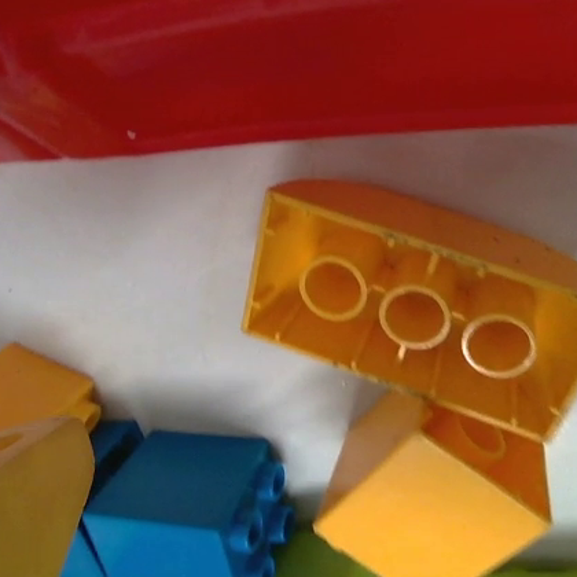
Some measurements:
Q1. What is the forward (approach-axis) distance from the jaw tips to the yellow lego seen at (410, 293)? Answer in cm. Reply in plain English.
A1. The remaining forward travel before the fingers are even with the yellow lego seen at (410, 293) is 2.3 cm.

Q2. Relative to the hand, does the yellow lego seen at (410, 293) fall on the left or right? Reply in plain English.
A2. To grasp the yellow lego seen at (410, 293), the jaws have to slide right.

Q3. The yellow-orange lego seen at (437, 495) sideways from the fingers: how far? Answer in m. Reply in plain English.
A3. The off-center distance of the yellow-orange lego seen at (437, 495) from the gripper centerline is 0.015 m right.

